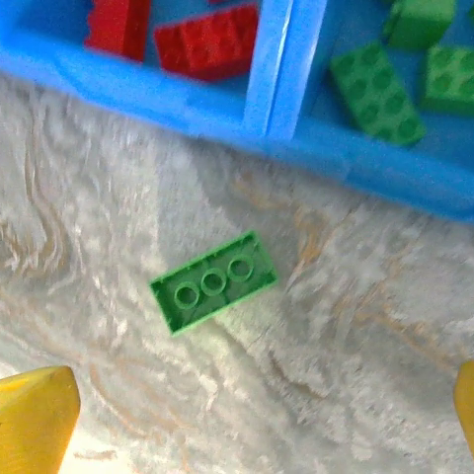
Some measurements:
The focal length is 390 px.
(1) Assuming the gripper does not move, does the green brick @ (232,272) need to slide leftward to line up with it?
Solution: no
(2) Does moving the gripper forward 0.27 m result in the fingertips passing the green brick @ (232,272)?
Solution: yes
